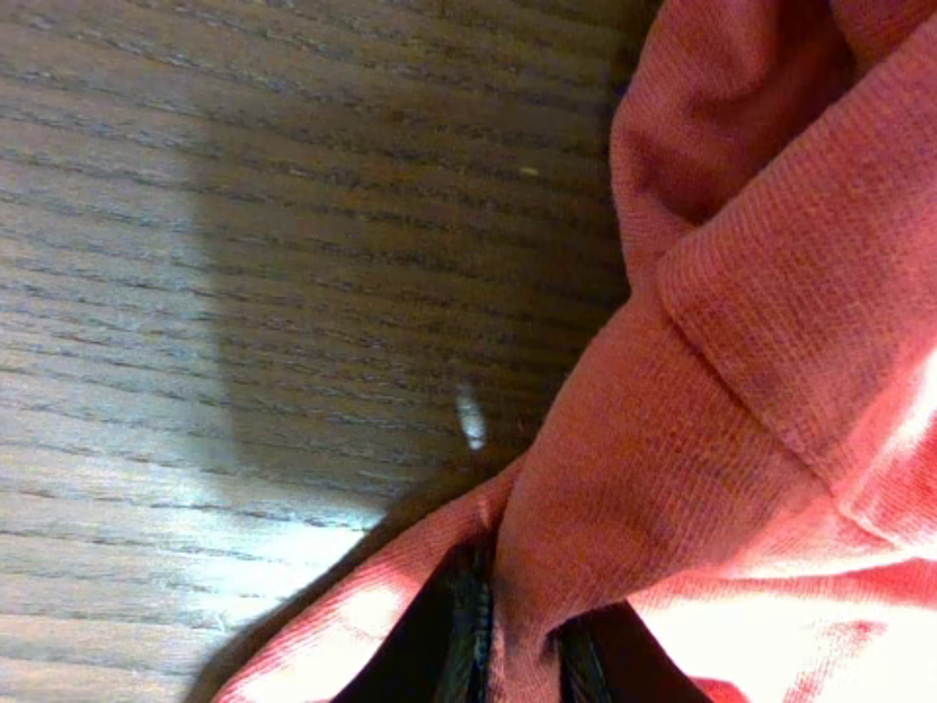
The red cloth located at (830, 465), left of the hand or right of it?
Right, as far as I can tell.
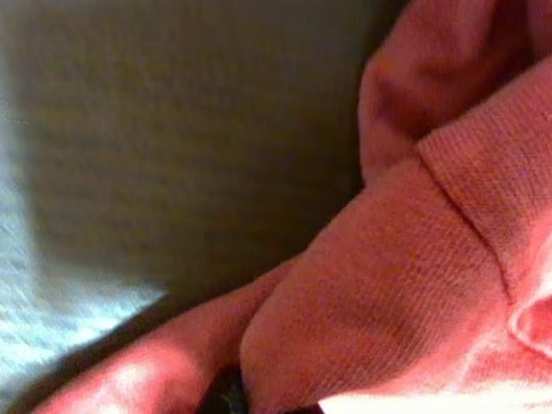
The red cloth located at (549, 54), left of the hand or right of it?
Right, as far as I can tell.
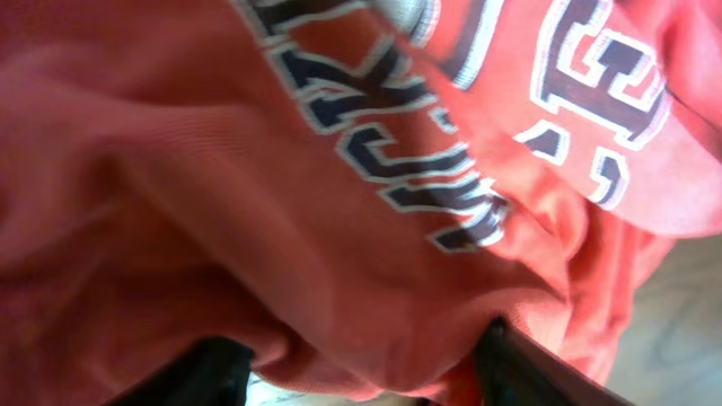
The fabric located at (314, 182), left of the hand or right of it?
Left, as far as I can tell.
